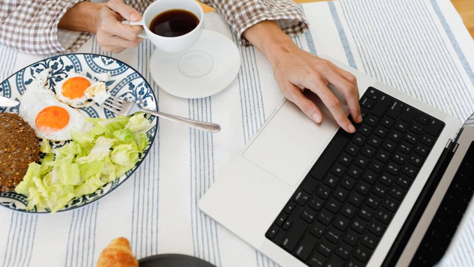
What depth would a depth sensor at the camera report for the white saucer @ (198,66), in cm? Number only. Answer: 83.3
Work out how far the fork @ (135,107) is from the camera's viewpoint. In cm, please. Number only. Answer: 77.9
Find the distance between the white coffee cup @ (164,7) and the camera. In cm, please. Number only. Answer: 80.6
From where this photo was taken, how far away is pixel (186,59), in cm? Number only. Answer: 84.3
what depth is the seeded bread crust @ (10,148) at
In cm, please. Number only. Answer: 72.5
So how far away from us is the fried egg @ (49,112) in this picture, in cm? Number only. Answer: 78.0
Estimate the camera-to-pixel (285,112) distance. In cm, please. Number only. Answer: 78.7
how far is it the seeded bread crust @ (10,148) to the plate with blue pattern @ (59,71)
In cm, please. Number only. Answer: 15.3
